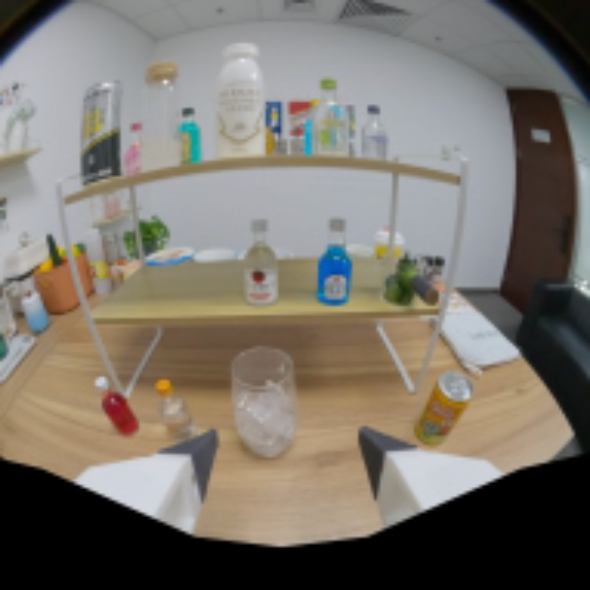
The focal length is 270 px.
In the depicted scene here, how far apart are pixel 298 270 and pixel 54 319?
76.0cm

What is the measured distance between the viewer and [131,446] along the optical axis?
0.915 ft

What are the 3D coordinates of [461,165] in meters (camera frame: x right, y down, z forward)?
(0.190, -0.148, 0.234)

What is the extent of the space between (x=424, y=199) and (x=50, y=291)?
248.8 cm

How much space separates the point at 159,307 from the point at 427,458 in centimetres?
33.2

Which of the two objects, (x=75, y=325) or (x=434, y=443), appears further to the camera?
(x=75, y=325)

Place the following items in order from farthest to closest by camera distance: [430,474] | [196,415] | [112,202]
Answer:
[112,202]
[196,415]
[430,474]

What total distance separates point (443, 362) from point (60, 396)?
2.408 ft

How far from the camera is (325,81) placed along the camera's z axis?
218 millimetres

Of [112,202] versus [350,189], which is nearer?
[112,202]

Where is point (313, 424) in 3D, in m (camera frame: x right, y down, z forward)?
(0.027, 0.179, 0.343)

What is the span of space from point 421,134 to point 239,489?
8.081ft

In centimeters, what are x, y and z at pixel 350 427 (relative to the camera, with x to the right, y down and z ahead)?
(7.9, 18.2, 33.5)

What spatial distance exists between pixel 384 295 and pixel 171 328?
45.6 centimetres

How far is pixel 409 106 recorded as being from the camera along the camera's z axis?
1.660m

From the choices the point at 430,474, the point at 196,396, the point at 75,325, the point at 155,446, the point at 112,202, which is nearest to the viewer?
the point at 430,474

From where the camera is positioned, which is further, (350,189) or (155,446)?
(350,189)

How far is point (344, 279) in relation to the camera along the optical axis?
1.006 feet

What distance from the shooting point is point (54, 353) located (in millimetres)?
433

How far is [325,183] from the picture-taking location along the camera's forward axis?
6.345ft

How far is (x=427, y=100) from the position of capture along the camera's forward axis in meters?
1.620

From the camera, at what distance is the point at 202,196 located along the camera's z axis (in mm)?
1900

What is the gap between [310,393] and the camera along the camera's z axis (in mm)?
398
